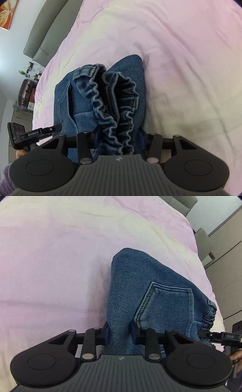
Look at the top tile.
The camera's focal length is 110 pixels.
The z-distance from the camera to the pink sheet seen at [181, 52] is 0.148 meters.
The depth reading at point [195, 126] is 0.113 meters.
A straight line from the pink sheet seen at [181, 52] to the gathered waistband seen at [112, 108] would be 0.138 meters long.
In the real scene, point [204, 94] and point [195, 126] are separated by 0.043 meters, point to point.
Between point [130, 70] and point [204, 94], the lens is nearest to point [204, 94].
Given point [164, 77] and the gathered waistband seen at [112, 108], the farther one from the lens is point [164, 77].
